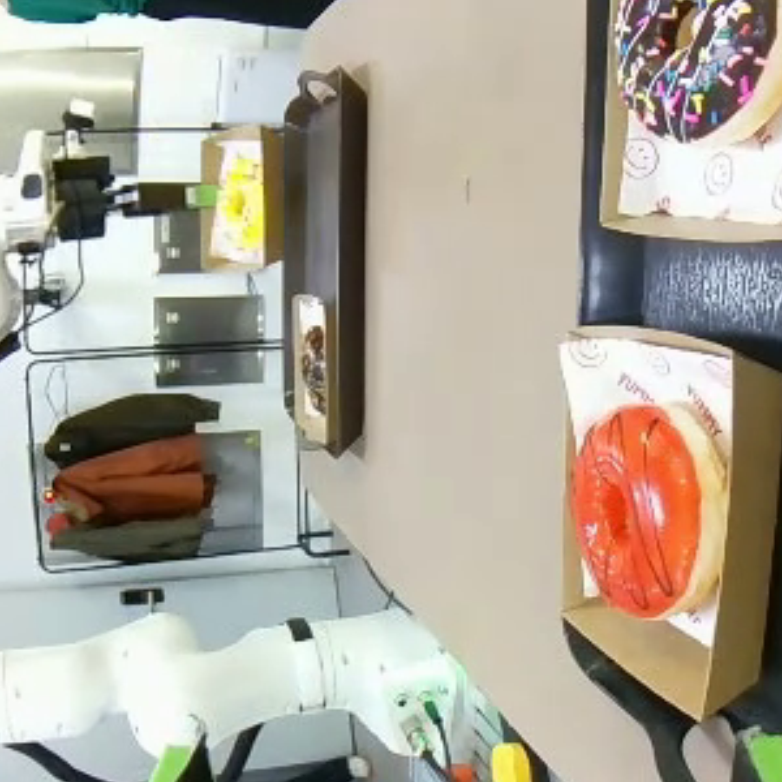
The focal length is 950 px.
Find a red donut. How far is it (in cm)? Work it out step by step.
Position in the image: (650, 491)
Opposite edges: (649, 407), (649, 619)
Apparent size = 619 − 407 = 212 px
Real size ≈ 8.8 cm
Distance = focal length × real size ÷ apparent size = 950 × 8.8 ÷ 212 = 39.4 cm
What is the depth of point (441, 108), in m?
0.663
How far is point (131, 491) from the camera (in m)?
3.985
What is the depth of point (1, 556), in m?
3.977
